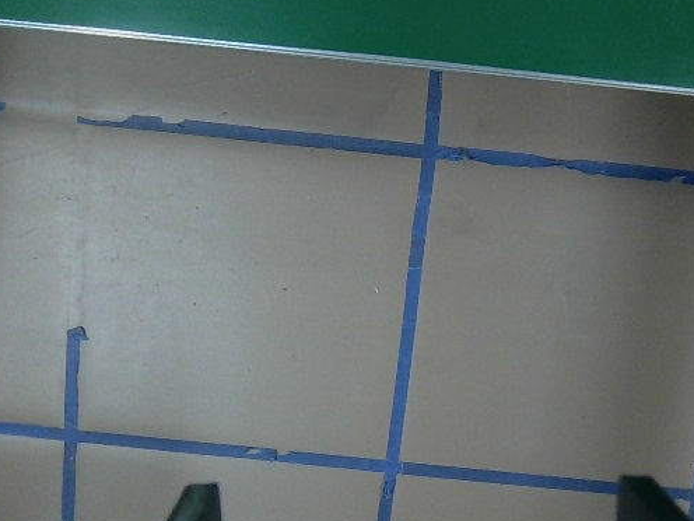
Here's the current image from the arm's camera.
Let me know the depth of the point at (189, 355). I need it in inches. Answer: About 19.3in.
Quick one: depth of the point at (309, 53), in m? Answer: 0.391m, roughly.
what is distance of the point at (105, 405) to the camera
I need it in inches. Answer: The depth is 19.7in.
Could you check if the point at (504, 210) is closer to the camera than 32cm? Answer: no
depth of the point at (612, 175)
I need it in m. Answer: I'd estimate 0.458m.
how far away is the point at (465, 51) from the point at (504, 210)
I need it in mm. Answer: Close to 131mm.
